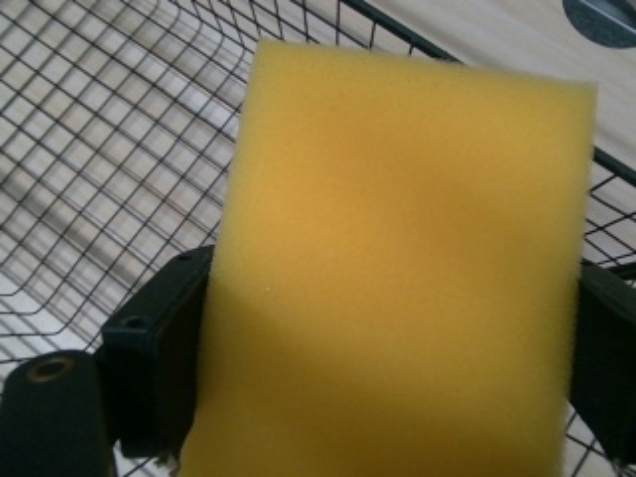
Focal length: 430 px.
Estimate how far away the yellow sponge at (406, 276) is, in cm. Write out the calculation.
Actual size ~ 6.1 cm
Endpoints: (214, 257), (572, 294)
Apparent size = sqrt((572 - 214)**2 + (294 - 257)**2) = 360 px
Distance = focal length * actual size / apparent size = 430 * 6.1 / 360 = 7.3 cm
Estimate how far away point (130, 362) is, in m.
0.062
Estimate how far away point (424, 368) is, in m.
0.071
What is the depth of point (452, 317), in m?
0.071
